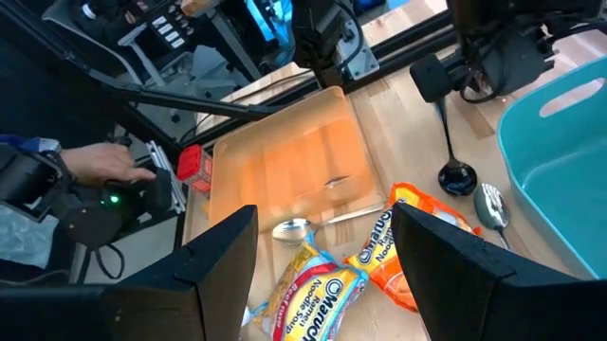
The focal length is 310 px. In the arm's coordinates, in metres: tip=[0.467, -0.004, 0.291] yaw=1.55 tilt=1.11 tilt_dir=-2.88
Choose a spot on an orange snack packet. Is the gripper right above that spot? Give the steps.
Orange snack packet: pixel (376, 260)
Going straight down, the gripper lands: below the image
Gap right in the image ≈ -0.053 m
Gap up in the image ≈ 0.080 m
Image right, in the arm's axes = (cos(yaw), sin(yaw)) = (cos(1.55), sin(1.55)) = (0.021, 1.000)
Image up, in the arm's axes = (-sin(yaw), cos(yaw)) = (-1.000, 0.021)
Move = gap right · image right + gap up · image up = -0.053 · (0.021, 1.000) + 0.080 · (-1.000, 0.021) = (-0.081, -0.051) m
Target = tip + move = (0.467, -0.004) + (-0.081, -0.051) = (0.386, -0.055) m
Length of the move = √((-0.081)² + (-0.051)²) = 0.096 m
Lined up (within 0.02 m)? 0.096 ≥ 0.02, so no
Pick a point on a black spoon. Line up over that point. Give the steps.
Black spoon: pixel (458, 180)
Going straight down, the gripper lands: below the image
Gap right in the image ≈ 0.056 m
Gap up in the image ≈ 0.171 m
Image right, in the arm's axes = (cos(yaw), sin(yaw)) = (cos(1.55), sin(1.55)) = (0.021, 1.000)
Image up, in the arm's axes = (-sin(yaw), cos(yaw)) = (-1.000, 0.021)
Move = gap right · image right + gap up · image up = 0.056 · (0.021, 1.000) + 0.171 · (-1.000, 0.021) = (-0.170, 0.060) m
Target = tip + move = (0.467, -0.004) + (-0.170, 0.060) = (0.297, 0.056) m
Length of the move = √((-0.170)² + 0.060²) = 0.180 m
Lined up before moving (within 0.02 m)? 0.180 ≥ 0.02, so no
